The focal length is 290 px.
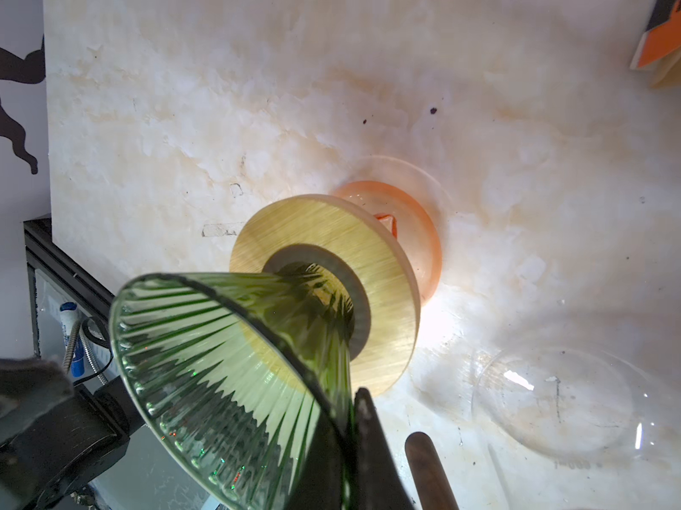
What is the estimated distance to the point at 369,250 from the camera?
0.388 ft

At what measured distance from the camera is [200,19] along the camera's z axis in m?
0.230

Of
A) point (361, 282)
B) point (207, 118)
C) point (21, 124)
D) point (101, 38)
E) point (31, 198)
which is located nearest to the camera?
point (361, 282)

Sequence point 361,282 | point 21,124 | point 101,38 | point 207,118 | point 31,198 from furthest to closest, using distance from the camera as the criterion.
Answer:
point 31,198 → point 21,124 → point 101,38 → point 207,118 → point 361,282

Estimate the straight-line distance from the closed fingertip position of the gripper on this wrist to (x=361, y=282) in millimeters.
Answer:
45

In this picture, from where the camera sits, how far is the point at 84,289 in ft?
1.393

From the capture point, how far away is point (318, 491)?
6.0 cm

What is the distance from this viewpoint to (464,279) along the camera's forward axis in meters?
0.204

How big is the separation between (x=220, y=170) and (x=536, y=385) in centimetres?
30.4

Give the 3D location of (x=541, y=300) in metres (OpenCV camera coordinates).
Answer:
(0.133, 0.028, 0.187)

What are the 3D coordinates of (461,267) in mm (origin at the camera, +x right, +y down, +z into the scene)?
(86, 8, 202)

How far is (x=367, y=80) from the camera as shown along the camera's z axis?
192mm

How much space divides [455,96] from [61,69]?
419 millimetres

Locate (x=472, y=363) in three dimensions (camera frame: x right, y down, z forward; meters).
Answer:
(0.100, 0.077, 0.219)

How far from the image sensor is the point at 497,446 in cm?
23.0

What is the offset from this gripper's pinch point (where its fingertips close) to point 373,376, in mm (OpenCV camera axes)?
(14, 4, 34)

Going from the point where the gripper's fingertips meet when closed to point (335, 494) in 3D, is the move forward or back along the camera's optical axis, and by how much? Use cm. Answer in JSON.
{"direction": "back", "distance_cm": 3.7}

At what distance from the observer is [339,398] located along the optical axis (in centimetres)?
8.2

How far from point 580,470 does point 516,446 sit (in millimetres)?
41

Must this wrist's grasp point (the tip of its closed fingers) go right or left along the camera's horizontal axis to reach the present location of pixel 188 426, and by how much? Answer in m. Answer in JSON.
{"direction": "left", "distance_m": 0.066}

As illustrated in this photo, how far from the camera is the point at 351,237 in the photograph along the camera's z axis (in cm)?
12.0

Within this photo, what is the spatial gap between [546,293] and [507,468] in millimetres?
144

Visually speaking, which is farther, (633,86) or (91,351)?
(91,351)

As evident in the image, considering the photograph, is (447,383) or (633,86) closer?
(633,86)

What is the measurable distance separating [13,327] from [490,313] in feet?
2.465

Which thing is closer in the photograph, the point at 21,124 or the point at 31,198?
the point at 21,124

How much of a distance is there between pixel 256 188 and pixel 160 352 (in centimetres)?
16.4
